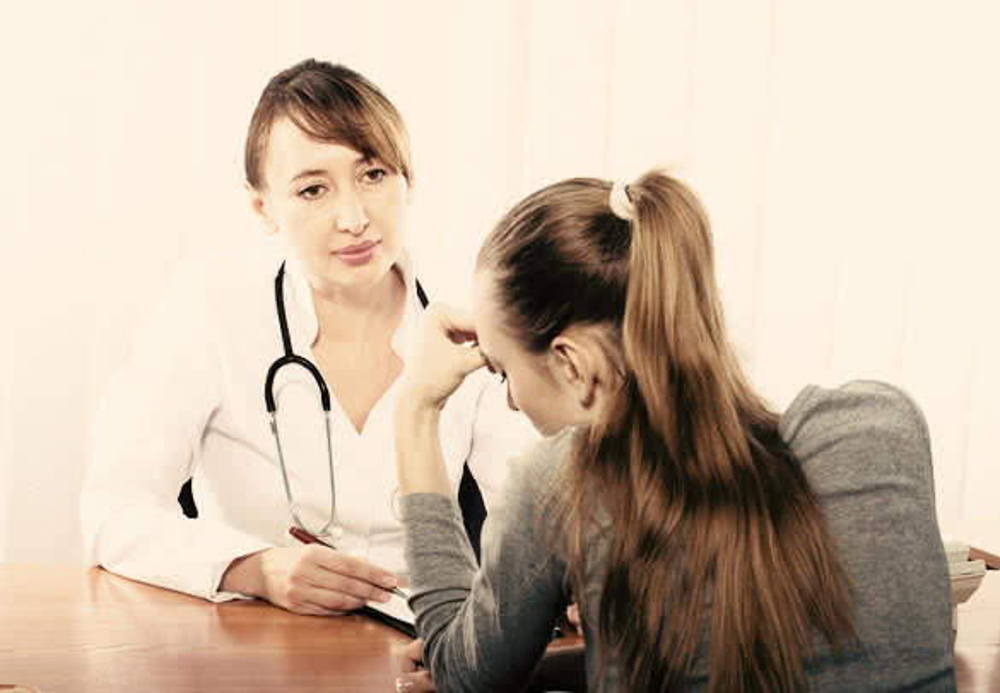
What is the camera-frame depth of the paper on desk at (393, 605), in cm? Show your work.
Edge pixels: (364, 607), (410, 607)
Real span parallel to the image plane: about 5.5 cm
Span in pixels = 410 - 364 = 46 px
Focal length: about 1280 px
Depth = focal length * real span / span in pixels = 1280 * 5.5 / 46 = 153.0 cm
